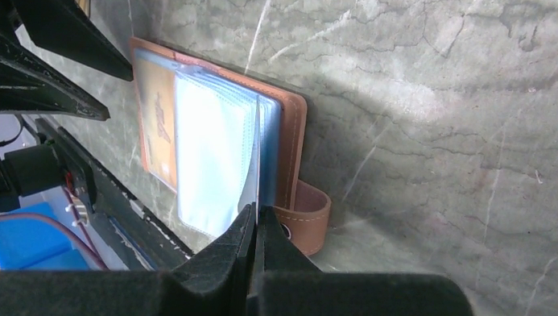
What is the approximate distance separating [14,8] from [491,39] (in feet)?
0.90

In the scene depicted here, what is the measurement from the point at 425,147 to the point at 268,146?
0.06 metres

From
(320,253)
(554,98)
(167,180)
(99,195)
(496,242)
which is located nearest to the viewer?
(554,98)

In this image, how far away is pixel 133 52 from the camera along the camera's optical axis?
23.7 centimetres

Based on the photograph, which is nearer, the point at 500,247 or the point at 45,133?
the point at 500,247

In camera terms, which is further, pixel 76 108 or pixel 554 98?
pixel 76 108

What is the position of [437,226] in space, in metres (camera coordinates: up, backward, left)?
(-0.025, -0.127, -0.057)

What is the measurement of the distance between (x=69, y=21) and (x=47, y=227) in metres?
0.57

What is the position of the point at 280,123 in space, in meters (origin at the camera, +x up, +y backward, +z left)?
(0.015, -0.155, -0.001)

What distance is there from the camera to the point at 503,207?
0.360ft

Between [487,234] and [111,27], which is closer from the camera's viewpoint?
[487,234]

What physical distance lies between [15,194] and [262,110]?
0.42 m

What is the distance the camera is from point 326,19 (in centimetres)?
13.5

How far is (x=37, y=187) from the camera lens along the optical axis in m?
0.45

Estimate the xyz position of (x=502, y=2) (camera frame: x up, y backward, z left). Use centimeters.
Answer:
(4.2, -9.6, -6.0)

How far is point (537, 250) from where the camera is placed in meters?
0.11

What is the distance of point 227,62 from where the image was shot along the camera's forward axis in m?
0.18

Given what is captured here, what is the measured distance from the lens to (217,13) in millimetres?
178

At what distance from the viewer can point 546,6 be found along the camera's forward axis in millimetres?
90

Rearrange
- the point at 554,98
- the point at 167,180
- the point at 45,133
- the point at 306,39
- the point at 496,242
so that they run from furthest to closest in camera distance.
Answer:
the point at 45,133
the point at 167,180
the point at 306,39
the point at 496,242
the point at 554,98

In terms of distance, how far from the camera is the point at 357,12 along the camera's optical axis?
126 mm

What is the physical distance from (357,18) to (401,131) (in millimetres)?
43

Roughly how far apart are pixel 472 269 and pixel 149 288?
0.405 ft
